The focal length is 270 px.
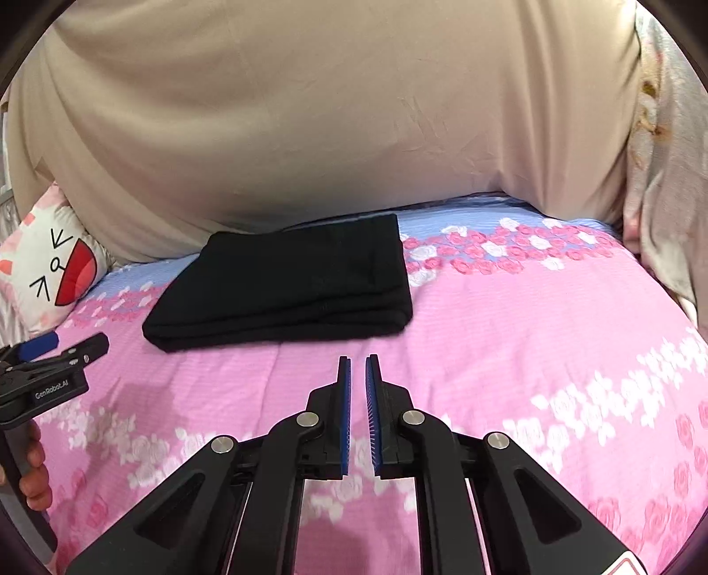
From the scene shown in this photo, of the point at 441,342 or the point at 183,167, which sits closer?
the point at 441,342

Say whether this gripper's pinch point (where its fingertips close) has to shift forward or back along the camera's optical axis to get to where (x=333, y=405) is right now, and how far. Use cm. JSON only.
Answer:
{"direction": "back", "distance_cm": 3.8}

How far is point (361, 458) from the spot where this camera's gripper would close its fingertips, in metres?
0.077

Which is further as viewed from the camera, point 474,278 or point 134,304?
point 134,304

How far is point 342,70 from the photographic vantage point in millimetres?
246

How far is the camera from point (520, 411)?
15.0 cm

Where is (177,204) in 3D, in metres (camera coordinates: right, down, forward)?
(-0.290, -0.154, 0.361)

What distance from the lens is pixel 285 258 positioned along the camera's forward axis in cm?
30.5

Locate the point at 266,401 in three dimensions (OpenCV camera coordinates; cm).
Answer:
(-7.1, 8.5, 20.3)

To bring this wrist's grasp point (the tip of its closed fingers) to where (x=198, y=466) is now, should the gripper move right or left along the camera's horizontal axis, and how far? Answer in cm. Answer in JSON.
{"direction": "left", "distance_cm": 4.4}

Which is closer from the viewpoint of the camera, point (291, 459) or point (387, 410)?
point (291, 459)

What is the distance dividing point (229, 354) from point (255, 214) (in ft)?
0.852

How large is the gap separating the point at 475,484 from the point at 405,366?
5.41 inches

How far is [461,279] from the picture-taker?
0.889 feet

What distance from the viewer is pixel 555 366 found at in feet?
0.557

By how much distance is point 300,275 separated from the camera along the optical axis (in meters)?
0.268

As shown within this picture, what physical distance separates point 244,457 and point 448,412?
13.6 centimetres

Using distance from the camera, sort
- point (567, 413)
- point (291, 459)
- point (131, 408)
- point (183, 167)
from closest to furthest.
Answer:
point (291, 459), point (567, 413), point (131, 408), point (183, 167)

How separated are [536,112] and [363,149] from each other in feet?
0.907

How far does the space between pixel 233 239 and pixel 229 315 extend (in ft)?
0.584

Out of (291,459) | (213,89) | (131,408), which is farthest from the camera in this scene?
(213,89)

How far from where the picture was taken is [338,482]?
0.481 feet

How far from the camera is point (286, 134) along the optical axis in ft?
1.008

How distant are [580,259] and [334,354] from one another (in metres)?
0.329

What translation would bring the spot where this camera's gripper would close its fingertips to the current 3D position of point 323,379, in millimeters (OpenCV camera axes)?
(-26, 30, 87)

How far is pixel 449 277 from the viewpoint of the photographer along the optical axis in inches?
10.85

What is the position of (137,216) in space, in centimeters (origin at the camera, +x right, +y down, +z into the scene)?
(-39.1, -14.7, 36.2)
